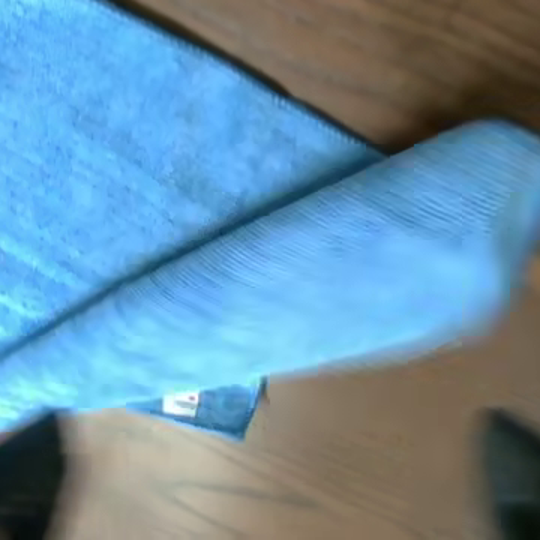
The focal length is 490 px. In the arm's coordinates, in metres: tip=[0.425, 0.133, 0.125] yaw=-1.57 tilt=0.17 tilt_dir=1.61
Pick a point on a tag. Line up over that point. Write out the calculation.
Tag: pixel (183, 404)
Spot straight below the gripper: (315, 233)
Gap right in the image ≈ -0.072 m
Gap up in the image ≈ -0.117 m
Image right, in the arm's axes = (cos(yaw), sin(yaw)) = (cos(-1.57), sin(-1.57)) = (0.001, -1.000)
Image up, in the arm's axes = (-sin(yaw), cos(yaw)) = (1.000, 0.001)
Move = gap right · image right + gap up · image up = -0.072 · (0.001, -1.000) + (-0.117) · (1.000, 0.001) = (-0.117, 0.072) m
Goal = tip + move = (0.425, 0.133) + (-0.117, 0.072) = (0.308, 0.205) m
Length of the move = √((-0.117)² + 0.072²) = 0.137 m
Lined up to begin with (within 0.02 m)? 0.137 ≥ 0.02, so no
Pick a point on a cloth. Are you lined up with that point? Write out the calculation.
Cloth: pixel (197, 255)
Spot straight below the gripper: (315, 233)
Gap right in the image ≈ -0.056 m
Gap up in the image ≈ -0.020 m
Image right, in the arm's axes = (cos(yaw), sin(yaw)) = (cos(-1.57), sin(-1.57)) = (0.001, -1.000)
Image up, in the arm's axes = (-sin(yaw), cos(yaw)) = (1.000, 0.001)
Move = gap right · image right + gap up · image up = -0.056 · (0.001, -1.000) + (-0.020) · (1.000, 0.001) = (-0.020, 0.056) m
Goal = tip + move = (0.425, 0.133) + (-0.020, 0.056) = (0.405, 0.189) m
Length of the move = √((-0.020)² + 0.056²) = 0.059 m
Lined up (within 0.02 m)? 0.059 ≥ 0.02, so no
